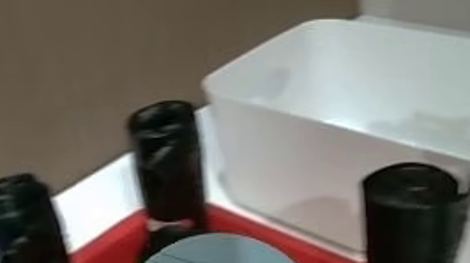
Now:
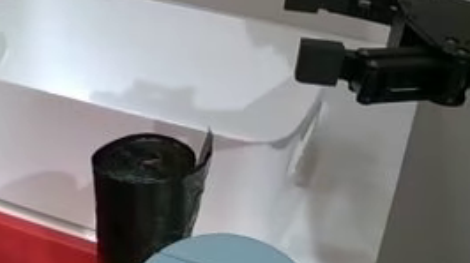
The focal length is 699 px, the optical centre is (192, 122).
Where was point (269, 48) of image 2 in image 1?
out of view
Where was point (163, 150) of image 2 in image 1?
[429, 179]
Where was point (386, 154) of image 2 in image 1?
out of view
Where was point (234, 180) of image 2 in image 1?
out of view
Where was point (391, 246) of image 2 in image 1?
out of view
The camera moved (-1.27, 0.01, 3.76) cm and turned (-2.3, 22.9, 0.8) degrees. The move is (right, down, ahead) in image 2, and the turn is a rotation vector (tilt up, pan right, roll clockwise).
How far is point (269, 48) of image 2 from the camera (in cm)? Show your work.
Match in image 1: out of view, so can't triangulate
Depth ≈ 62.3 cm
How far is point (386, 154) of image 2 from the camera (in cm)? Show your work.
Match in image 1: out of view, so can't triangulate
Depth ≈ 64.5 cm
